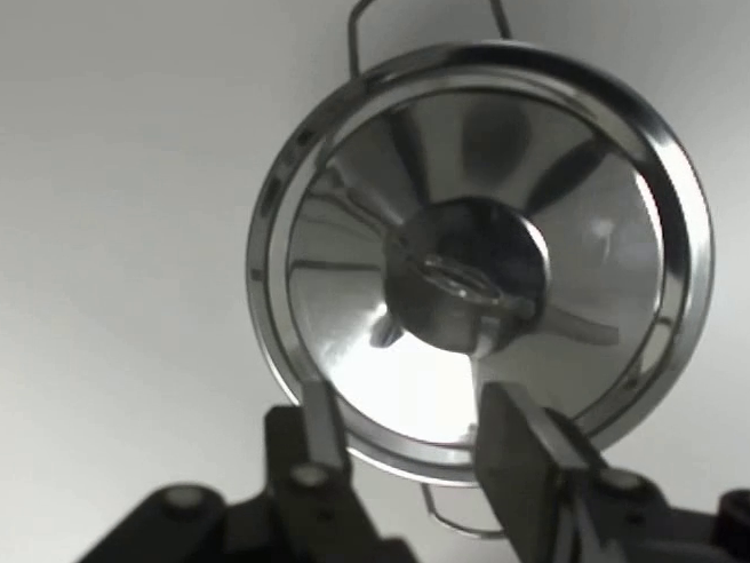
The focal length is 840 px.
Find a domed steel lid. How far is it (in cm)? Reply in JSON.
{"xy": [478, 242], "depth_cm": 17.4}
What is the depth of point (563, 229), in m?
0.170
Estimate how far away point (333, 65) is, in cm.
24.9
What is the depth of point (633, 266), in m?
0.169
